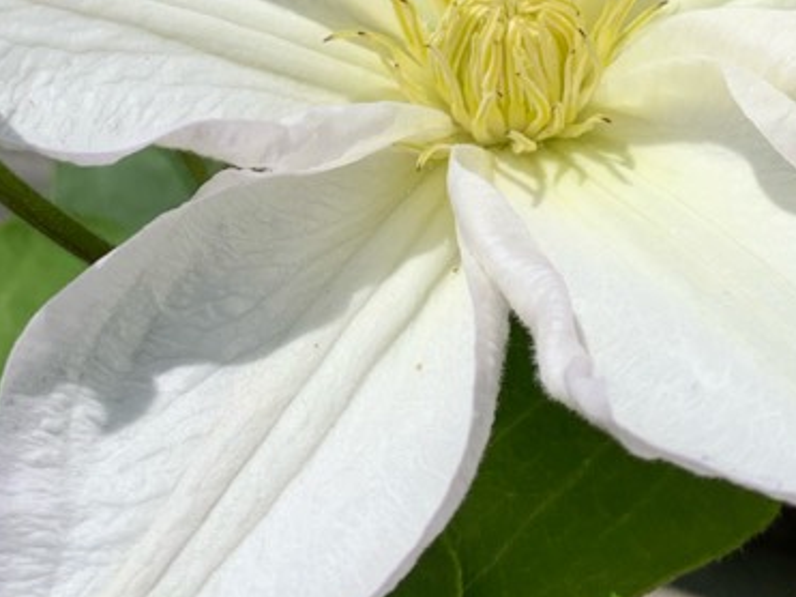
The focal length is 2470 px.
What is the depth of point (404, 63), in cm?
24.0
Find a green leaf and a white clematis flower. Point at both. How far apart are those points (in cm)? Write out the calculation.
Green leaf: at (573, 527), depth ≈ 24.3 cm
White clematis flower: at (509, 26), depth ≈ 23.4 cm
Offset across the image ≈ 4.9 cm
Depth offset = 24.3 - 23.4 = 0.9 cm
Distance = √(offset across the image² + depth offset²) = √(4.9² + 0.9²) = 5.0 cm
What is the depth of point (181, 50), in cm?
22.5
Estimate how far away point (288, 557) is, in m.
0.201
